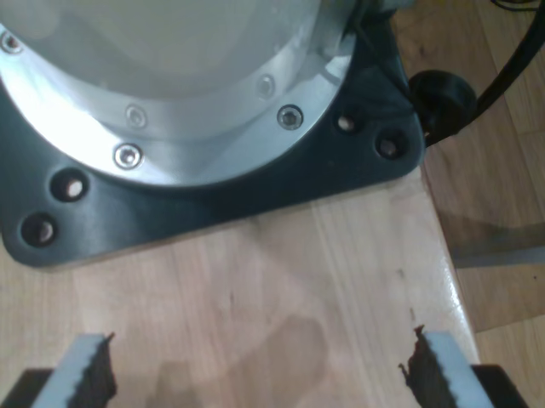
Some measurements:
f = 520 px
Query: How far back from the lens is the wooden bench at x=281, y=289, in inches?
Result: Roughly 7.1 in
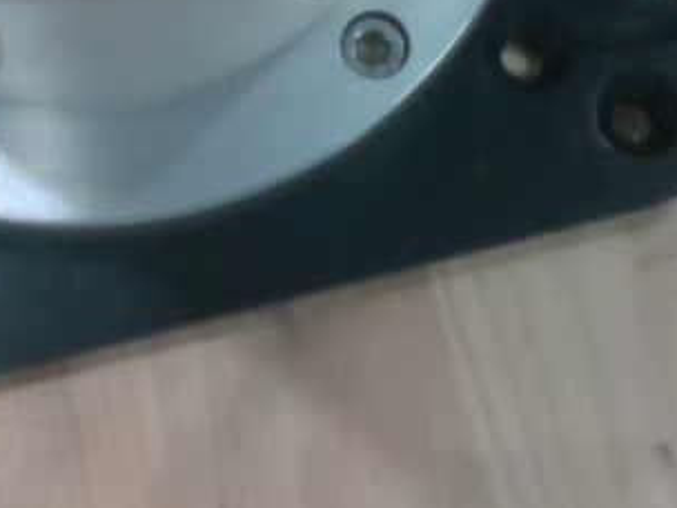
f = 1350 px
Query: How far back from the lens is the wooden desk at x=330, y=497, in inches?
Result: Roughly 7.1 in
